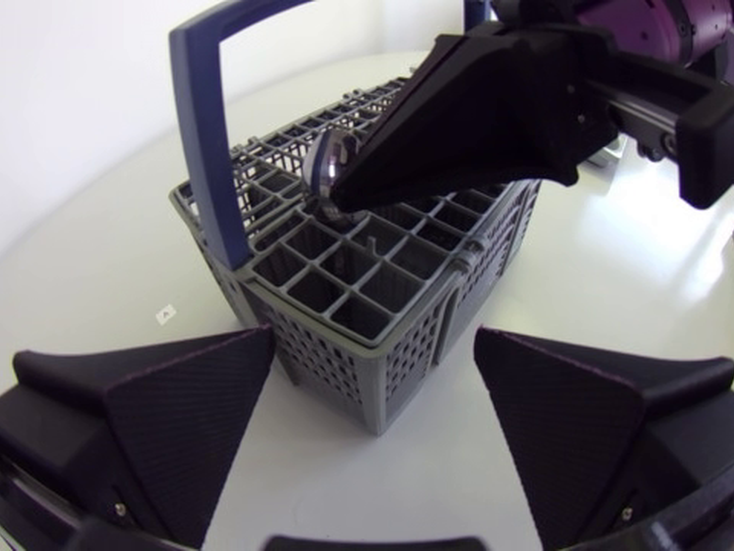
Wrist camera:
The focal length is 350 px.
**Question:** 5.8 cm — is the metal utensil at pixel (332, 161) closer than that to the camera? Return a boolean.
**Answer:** False

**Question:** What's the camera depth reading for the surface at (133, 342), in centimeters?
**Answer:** 24.0 cm

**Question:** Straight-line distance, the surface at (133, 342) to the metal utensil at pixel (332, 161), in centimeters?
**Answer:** 23.8 cm

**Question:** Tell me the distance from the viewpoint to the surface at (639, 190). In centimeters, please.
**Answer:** 34.9 cm

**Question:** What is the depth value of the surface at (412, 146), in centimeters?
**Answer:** 11.2 cm

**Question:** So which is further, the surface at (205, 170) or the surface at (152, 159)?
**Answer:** The surface at (152, 159)

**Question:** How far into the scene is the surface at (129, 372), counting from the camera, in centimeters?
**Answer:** 4.5 cm

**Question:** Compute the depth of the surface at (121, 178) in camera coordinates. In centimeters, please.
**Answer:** 42.2 cm

